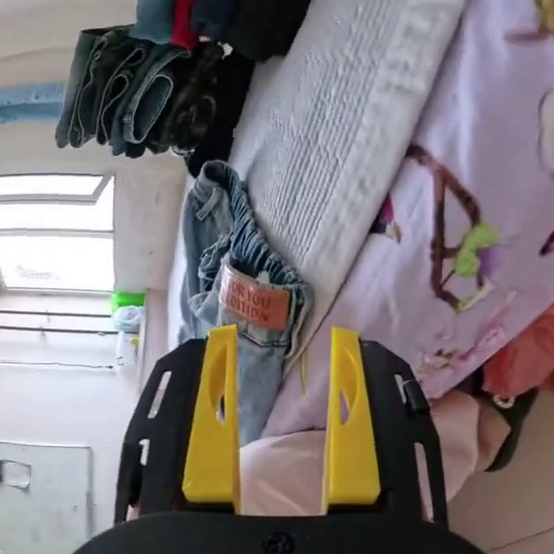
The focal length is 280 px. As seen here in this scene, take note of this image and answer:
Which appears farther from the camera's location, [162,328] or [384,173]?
[162,328]

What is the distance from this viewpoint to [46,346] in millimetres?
2204

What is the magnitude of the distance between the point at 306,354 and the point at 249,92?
55.9 cm

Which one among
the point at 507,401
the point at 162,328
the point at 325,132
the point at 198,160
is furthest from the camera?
the point at 162,328

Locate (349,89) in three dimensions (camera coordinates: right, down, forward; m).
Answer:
(0.053, -0.143, 0.186)

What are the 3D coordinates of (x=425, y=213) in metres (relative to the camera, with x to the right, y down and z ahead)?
(0.080, -0.037, 0.140)

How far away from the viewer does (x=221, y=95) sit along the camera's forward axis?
1.783 ft

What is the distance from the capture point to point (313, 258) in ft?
0.737

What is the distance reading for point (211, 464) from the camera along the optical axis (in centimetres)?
5.8

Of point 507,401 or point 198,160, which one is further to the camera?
point 198,160

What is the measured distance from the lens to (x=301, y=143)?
0.830 feet

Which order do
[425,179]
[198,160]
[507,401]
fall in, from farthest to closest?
1. [198,160]
2. [507,401]
3. [425,179]

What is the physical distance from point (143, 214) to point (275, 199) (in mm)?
2473

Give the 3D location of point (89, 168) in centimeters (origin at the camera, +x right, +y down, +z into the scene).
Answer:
(-153.7, -96.3, 198.1)

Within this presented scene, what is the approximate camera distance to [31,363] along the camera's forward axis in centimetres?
200.7

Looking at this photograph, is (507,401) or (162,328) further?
(162,328)

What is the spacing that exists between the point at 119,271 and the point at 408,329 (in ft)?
9.995

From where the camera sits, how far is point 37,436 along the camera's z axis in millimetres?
1551

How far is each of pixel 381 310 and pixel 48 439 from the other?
8.875ft

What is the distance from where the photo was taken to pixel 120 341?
243.2 cm

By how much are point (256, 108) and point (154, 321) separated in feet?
8.075

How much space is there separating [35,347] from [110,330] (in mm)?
841

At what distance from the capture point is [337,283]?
19.9 centimetres
